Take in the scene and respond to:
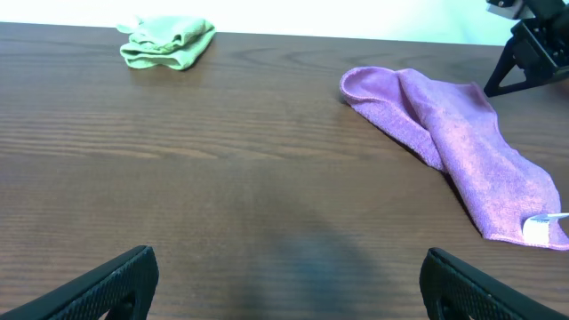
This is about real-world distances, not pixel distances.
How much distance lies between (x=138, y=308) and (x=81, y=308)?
25mm

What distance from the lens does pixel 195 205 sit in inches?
10.73

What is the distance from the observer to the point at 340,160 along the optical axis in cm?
32.9

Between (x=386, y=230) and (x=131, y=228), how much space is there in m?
0.229

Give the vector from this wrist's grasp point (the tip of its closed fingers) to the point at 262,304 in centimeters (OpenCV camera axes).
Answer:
(-1.7, 7.3, 11.9)

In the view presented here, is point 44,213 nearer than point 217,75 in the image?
Yes

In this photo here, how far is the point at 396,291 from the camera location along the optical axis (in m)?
0.228

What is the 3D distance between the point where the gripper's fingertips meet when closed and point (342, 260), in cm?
16.4

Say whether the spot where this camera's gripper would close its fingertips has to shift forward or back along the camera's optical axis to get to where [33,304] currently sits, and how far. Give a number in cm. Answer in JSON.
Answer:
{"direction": "back", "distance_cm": 3.7}

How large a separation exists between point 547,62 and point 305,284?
0.318 meters

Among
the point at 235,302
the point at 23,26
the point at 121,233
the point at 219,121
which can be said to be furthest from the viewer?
the point at 23,26

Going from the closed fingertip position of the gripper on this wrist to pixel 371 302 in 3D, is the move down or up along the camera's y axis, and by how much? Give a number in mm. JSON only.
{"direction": "down", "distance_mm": 75}

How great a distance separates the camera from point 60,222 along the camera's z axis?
0.822 feet

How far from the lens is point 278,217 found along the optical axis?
0.270m

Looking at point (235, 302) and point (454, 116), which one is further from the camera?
point (454, 116)

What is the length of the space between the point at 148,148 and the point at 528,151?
464 mm

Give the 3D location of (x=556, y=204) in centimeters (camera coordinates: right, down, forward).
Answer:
(26.7, 4.4, 28.2)

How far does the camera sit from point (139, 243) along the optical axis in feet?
0.794

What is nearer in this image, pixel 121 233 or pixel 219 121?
pixel 121 233

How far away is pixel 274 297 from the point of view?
0.218 metres

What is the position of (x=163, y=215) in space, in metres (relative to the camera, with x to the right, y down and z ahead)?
(-0.113, 0.050, 0.262)

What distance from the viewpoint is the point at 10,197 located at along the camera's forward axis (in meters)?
0.265

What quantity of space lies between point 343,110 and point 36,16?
0.612 metres

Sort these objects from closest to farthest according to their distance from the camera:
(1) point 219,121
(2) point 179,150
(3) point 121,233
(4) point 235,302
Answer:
1. (4) point 235,302
2. (3) point 121,233
3. (2) point 179,150
4. (1) point 219,121

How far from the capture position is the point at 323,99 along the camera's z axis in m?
0.415

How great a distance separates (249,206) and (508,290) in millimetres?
228

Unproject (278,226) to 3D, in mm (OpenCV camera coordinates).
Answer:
(-7, 60, 263)
